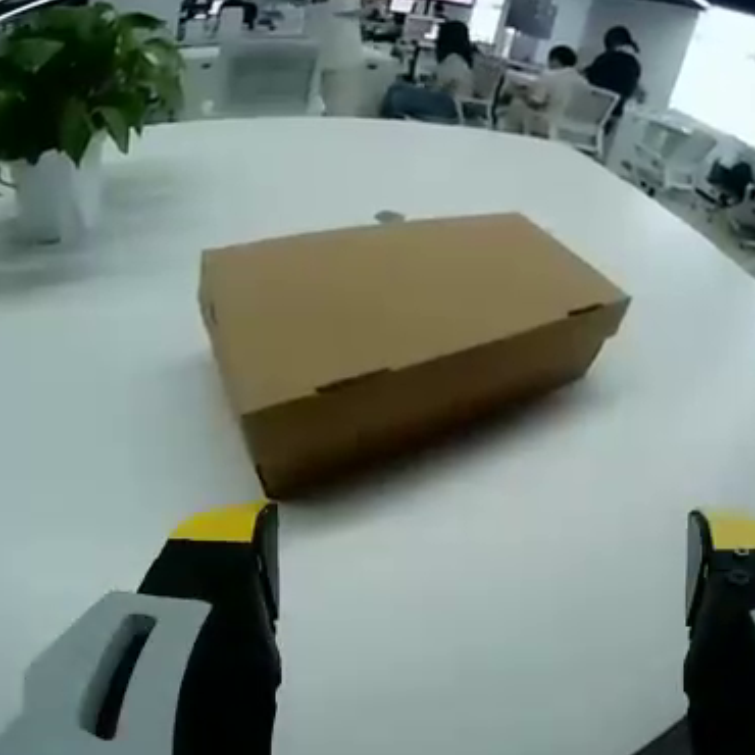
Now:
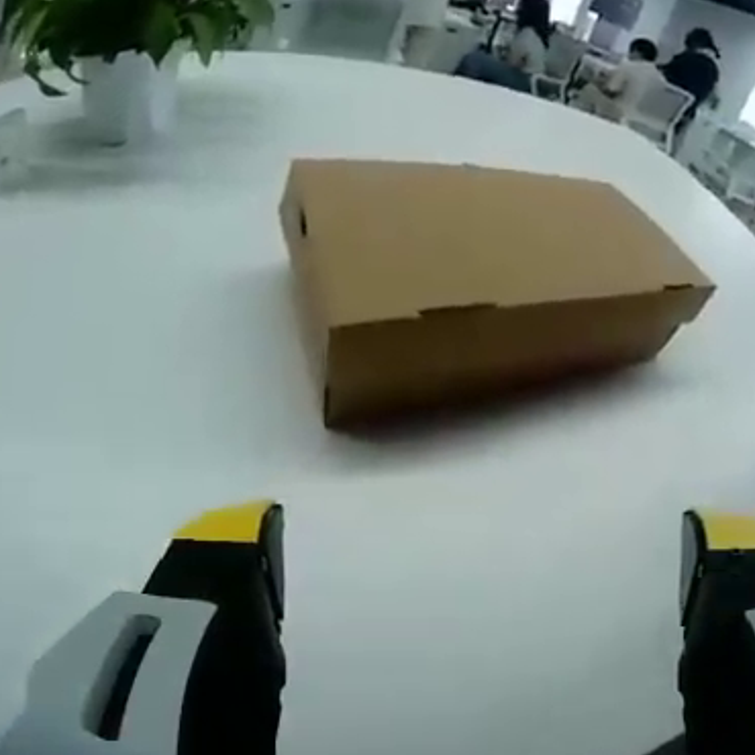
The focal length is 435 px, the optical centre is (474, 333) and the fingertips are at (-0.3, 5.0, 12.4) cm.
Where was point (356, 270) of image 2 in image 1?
[261, 356]
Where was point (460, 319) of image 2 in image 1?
[361, 386]
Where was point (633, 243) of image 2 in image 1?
[545, 271]
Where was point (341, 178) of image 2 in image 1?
[248, 263]
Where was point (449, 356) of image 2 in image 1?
[362, 418]
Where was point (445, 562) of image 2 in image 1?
[391, 607]
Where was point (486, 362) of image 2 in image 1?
[401, 416]
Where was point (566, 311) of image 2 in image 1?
[467, 357]
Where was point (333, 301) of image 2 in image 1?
[242, 390]
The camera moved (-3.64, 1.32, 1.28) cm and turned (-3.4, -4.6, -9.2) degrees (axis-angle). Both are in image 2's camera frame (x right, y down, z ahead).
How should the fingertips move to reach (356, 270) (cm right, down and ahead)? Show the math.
Same point in image 1: (261, 356)
Lens distortion: too large to triangulate
Depth ≈ 19.8 cm
Right of the camera ≈ -5.6 cm
Down from the camera ≈ -3.0 cm
From the fingertips = (right, down, depth) - fingertips = (-5.6, -3.0, 19.8) - (-0.3, 5.0, 12.4) = (-5.3, -8.0, 7.4) cm
Between the fingers? no
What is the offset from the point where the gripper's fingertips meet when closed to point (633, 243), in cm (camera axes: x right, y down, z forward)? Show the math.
Same point in image 1: (545, 271)
Lens distortion: too large to triangulate
Depth ≈ 31.1 cm
Right of the camera ≈ 12.1 cm
Down from the camera ≈ -6.8 cm
From the fingertips = (right, down, depth) - fingertips = (12.1, -6.8, 31.1) - (-0.3, 5.0, 12.4) = (12.4, -11.8, 18.7) cm
Between the fingers? no
